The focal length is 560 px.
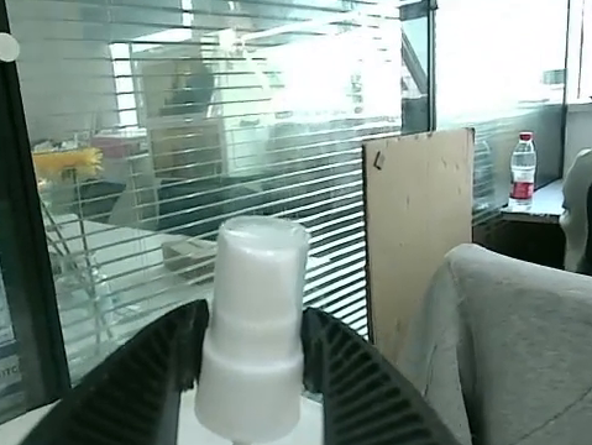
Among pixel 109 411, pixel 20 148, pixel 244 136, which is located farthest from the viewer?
pixel 244 136

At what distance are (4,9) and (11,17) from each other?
15 mm

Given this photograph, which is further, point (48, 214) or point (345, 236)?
point (345, 236)

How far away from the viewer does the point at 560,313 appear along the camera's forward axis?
0.463m

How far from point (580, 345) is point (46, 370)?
1.997ft

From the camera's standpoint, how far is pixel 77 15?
710mm

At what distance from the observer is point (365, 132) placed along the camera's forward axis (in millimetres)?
1201

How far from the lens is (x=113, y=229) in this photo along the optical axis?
0.772 meters

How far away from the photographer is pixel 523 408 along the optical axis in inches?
19.28

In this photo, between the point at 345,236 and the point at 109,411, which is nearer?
the point at 109,411

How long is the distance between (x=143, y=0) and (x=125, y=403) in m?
0.787

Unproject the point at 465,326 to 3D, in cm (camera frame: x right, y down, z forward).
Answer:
(15.6, 9.6, 51.7)

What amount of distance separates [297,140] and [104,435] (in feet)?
3.194

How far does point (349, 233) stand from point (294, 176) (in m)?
0.209

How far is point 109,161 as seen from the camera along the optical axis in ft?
2.491

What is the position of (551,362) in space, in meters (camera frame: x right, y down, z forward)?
(0.211, 0.116, 0.467)

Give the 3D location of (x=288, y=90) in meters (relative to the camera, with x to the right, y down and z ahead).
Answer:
(-0.014, -0.237, 1.014)

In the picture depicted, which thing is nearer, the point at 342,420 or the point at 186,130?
the point at 342,420

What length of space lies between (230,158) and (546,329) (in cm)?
58.8

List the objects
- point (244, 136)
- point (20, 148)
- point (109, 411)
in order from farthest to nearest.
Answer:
point (244, 136)
point (20, 148)
point (109, 411)

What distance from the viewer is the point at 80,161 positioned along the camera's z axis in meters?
0.733

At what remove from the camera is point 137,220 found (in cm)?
80.1

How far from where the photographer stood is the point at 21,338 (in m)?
0.678
